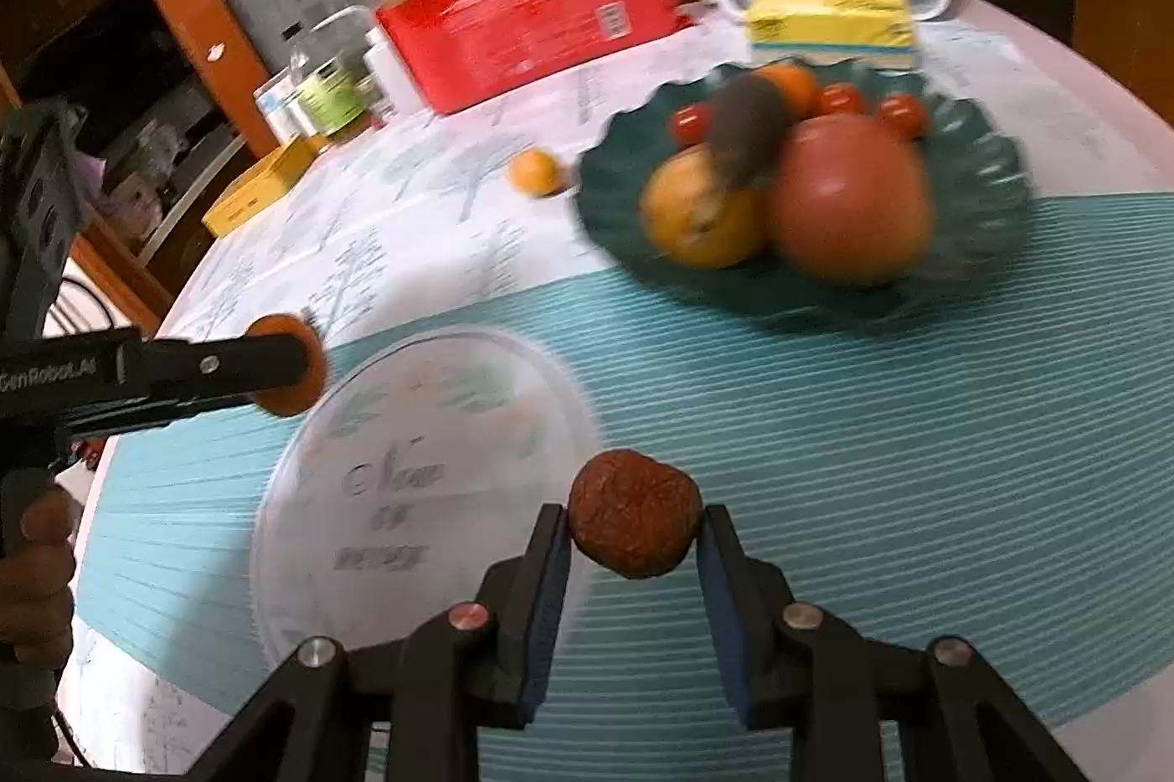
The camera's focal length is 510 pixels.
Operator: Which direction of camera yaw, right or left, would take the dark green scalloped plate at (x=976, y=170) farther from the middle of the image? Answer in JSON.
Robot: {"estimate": "left"}
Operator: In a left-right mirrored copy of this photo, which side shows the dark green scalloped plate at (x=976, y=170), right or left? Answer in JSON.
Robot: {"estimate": "left"}
